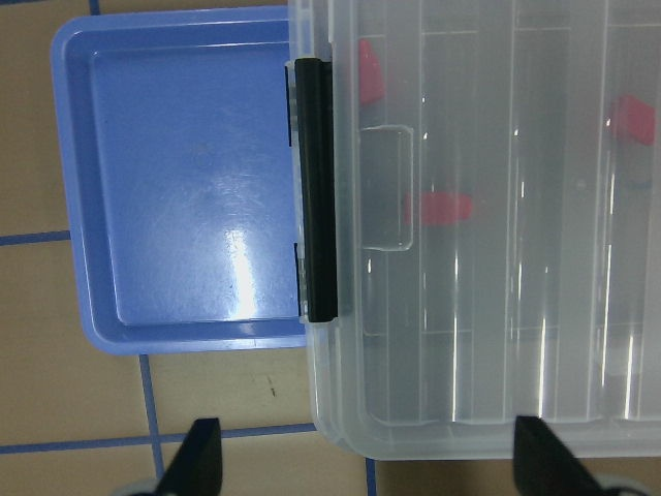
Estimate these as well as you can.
Input: The latch located at (315, 186) is how far from the camera, in inches?
Output: 12.7 inches.
Input: depth of the point at (189, 407)
I need it in inches.
Output: 20.9 inches.
Input: In the actual world, the point at (105, 349) is how far from the point at (189, 407), in inches?
Output: 4.4 inches.
Input: Determine whether the point at (425, 453) or the point at (255, 130) is closer to the camera.
Output: The point at (425, 453).
Input: The point at (232, 475) — depth, in inches?
Output: 21.3 inches.
